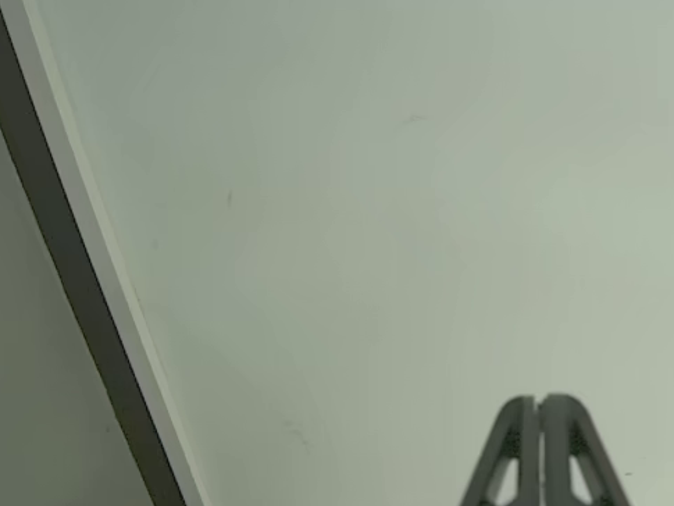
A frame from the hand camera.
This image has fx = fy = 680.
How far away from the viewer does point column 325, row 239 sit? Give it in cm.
69.8 centimetres
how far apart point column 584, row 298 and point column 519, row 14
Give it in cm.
26.6 centimetres
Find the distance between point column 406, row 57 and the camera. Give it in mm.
605 millimetres
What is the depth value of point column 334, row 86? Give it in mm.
633 millimetres
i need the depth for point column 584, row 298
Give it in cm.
64.8 centimetres
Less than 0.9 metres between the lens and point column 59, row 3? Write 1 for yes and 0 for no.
1
